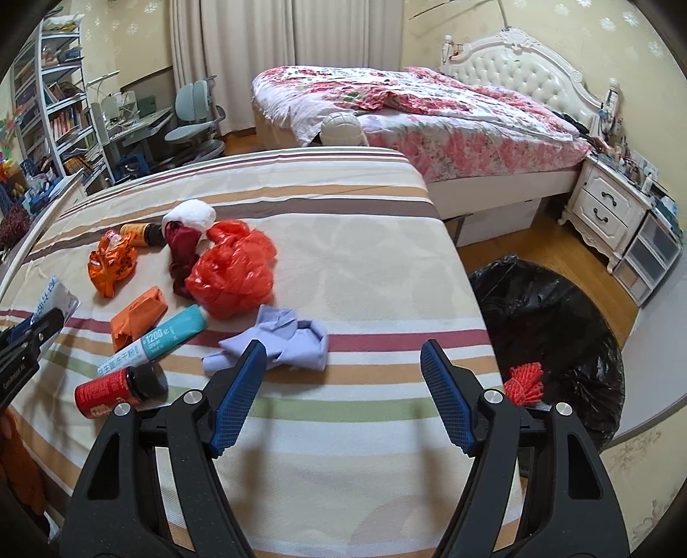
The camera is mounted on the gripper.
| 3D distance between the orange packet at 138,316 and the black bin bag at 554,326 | 45.9 cm. |
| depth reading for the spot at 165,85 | 163.0 cm. |
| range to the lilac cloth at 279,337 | 13.5 cm. |
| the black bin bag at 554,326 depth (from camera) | 27.8 cm. |
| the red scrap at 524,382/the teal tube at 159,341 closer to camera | The teal tube. |
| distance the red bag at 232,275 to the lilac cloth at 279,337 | 4.3 cm. |
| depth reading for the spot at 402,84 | 101.1 cm. |
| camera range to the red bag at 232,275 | 13.7 cm. |
